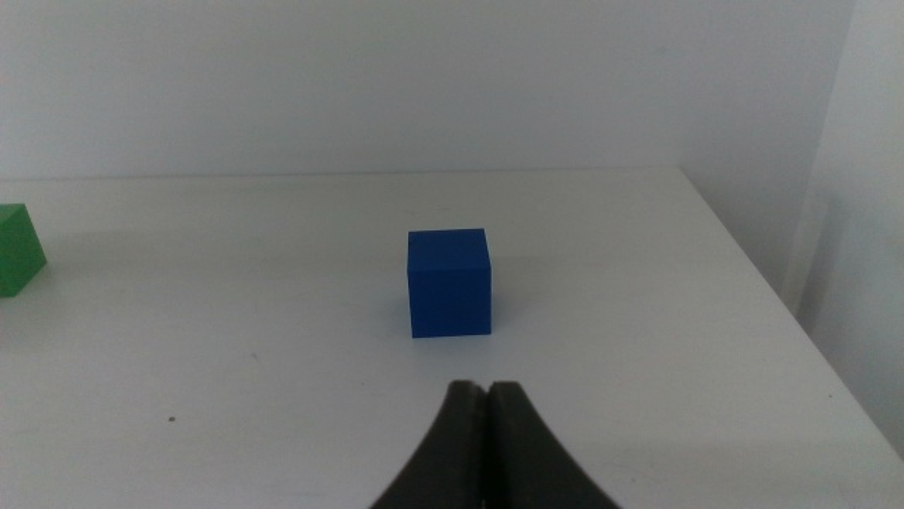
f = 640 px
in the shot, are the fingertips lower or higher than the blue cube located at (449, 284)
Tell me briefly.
The fingertips are lower in the shot.

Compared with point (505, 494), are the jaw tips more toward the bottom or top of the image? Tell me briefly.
The jaw tips are closer to the top edge than point (505, 494).

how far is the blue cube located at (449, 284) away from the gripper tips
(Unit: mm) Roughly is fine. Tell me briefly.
The blue cube located at (449, 284) is 265 millimetres away.

